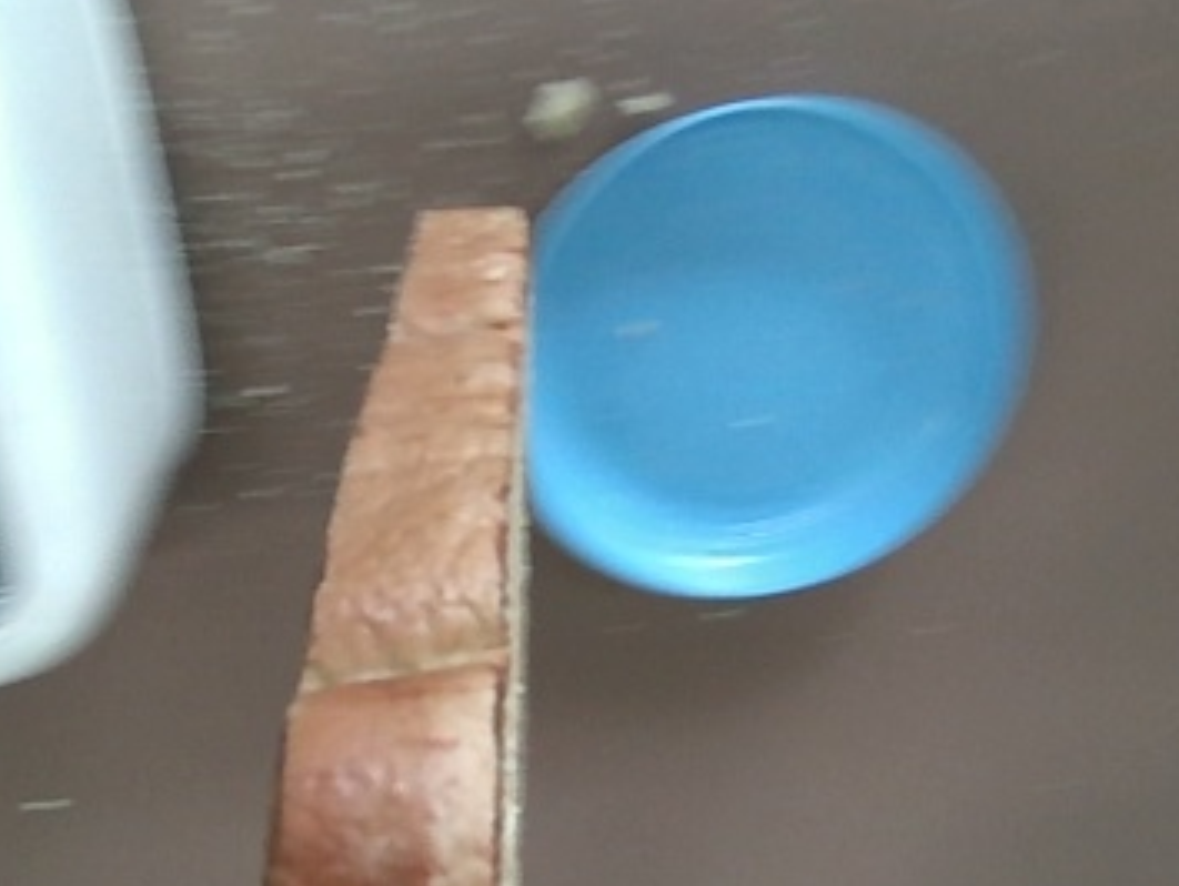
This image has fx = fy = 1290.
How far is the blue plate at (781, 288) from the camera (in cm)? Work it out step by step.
True size: about 19.3 cm
Edge pixels: (779, 101), (779, 591)
Size in the image = 591 - 101 = 490 px
Depth = focal length * true size / size in the image = 1290 * 19.3 / 490 = 50.8 cm
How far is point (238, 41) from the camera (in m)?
0.44
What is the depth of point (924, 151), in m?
0.45
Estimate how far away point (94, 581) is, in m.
0.37
